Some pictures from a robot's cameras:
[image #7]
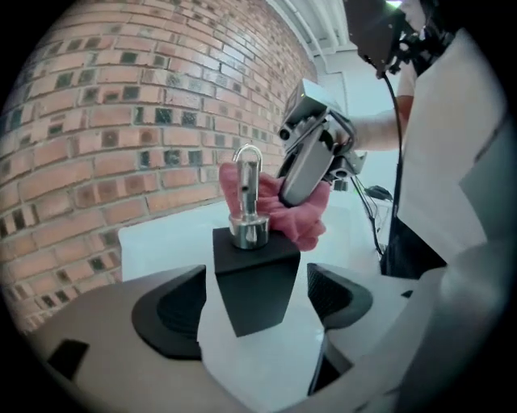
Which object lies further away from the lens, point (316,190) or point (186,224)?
Point (186,224).

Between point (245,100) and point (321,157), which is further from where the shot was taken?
Point (245,100).

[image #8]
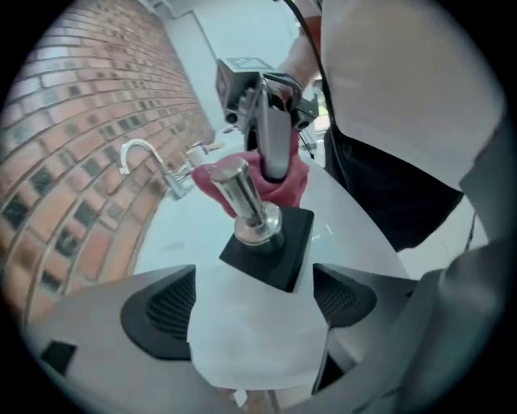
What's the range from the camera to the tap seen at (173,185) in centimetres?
About 39.3 cm.

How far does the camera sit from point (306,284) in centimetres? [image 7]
About 18.5 cm.

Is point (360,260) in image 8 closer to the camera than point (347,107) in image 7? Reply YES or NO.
YES.

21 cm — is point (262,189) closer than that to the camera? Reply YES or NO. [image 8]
YES.

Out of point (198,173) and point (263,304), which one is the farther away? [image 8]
Point (263,304).

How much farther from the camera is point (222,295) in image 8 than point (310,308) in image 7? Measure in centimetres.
4.4 cm.

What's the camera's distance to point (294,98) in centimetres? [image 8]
About 13.1 cm.

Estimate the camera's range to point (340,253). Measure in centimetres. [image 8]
About 16.1 cm.

